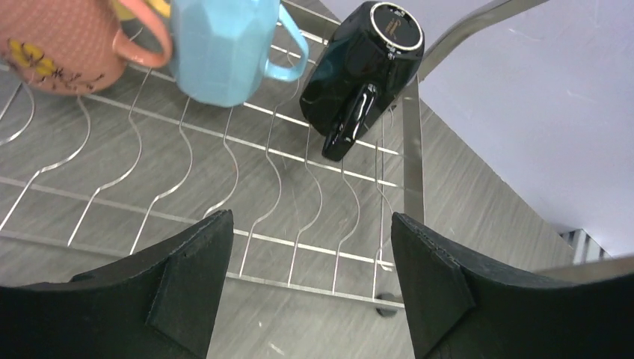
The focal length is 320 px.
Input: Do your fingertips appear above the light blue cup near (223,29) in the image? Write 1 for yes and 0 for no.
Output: 0.
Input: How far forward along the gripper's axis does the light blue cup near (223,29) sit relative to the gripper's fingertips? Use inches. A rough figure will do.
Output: Approx. 5 inches.
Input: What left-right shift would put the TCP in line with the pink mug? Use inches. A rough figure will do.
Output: Left: 6 inches.
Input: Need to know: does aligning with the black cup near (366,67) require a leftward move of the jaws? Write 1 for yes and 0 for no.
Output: 0
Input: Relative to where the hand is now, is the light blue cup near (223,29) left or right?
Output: Left.
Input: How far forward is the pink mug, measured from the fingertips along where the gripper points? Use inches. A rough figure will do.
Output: Approx. 5 inches.
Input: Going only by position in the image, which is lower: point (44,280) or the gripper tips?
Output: Point (44,280).
